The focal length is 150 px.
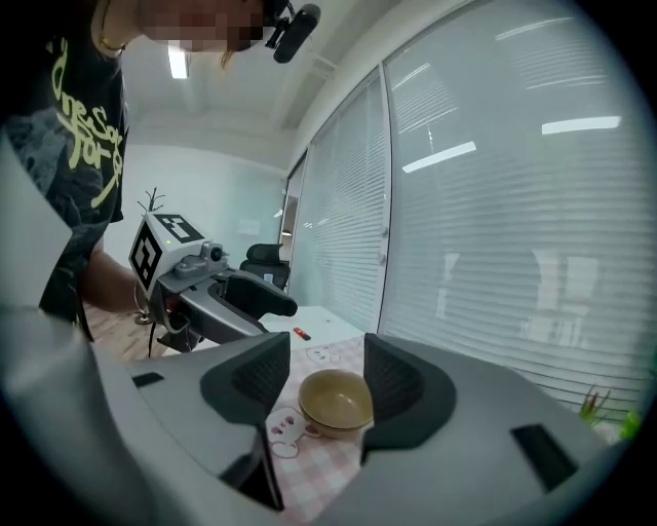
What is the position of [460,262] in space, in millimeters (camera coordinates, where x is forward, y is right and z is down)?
(319, 331, 3)

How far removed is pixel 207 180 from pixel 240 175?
1.520ft

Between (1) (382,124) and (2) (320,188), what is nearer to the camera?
(1) (382,124)

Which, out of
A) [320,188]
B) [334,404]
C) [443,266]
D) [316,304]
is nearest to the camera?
[334,404]

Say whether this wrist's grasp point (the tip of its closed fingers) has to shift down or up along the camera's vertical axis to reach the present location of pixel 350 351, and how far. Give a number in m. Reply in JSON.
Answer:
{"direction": "down", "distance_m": 0.202}

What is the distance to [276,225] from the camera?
213.6 cm

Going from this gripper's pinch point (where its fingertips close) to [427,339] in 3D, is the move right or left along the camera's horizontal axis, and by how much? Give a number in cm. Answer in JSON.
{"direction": "right", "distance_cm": 28.7}

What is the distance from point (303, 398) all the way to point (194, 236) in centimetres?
26.3

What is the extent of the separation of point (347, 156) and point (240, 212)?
169.4 centimetres

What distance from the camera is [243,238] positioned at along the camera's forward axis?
6.329 feet

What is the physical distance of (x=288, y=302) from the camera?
0.200 m

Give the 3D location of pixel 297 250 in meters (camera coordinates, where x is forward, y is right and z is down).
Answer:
(1.333, -0.269, -0.096)

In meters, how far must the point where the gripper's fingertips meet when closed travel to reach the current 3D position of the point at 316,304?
0.859

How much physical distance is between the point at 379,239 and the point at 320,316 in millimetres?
407

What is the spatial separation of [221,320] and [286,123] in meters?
3.131

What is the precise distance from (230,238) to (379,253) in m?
1.996

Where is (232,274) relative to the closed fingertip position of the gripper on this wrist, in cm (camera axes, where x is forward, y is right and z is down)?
(8.6, -12.4, -3.4)

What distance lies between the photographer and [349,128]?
0.819 meters

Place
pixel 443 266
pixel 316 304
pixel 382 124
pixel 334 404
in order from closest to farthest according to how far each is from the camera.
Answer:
1. pixel 334 404
2. pixel 443 266
3. pixel 382 124
4. pixel 316 304

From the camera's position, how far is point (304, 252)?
1191mm

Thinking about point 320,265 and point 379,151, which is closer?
point 379,151

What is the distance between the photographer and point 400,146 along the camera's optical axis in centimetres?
48.2

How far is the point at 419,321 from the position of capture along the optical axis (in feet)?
1.301

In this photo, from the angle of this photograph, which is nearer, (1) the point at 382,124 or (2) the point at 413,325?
(2) the point at 413,325

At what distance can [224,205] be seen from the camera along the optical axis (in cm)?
178.5

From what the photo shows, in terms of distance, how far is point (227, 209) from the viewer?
180.6 cm

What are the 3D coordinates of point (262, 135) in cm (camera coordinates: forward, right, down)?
(196.8, -105.2, -201.9)
